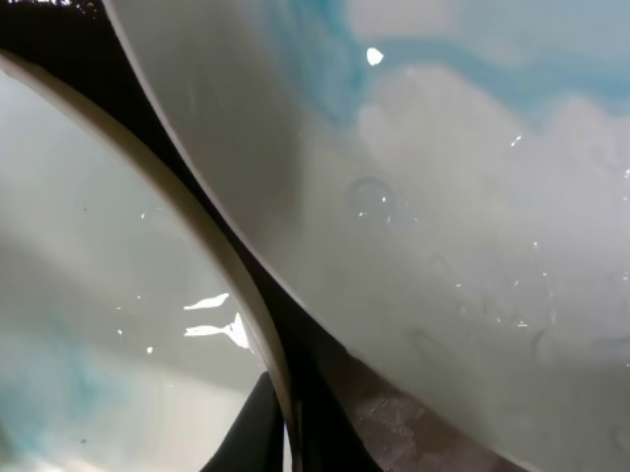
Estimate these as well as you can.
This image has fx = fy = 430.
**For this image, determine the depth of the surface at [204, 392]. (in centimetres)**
10.5

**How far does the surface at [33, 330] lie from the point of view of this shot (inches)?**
4.4

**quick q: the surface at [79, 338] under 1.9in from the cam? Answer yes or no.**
no

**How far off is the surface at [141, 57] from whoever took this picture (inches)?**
3.0

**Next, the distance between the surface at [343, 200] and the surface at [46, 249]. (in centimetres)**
7.5

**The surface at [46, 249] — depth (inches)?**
4.0

